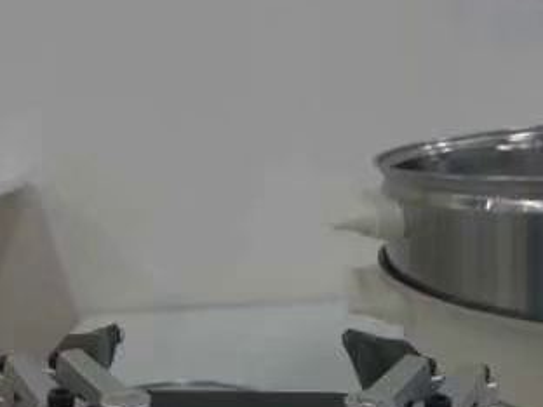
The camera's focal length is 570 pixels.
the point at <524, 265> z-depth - 33.2cm
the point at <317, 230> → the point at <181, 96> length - 25.3cm
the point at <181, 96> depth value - 75.8cm
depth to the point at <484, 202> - 33.9cm
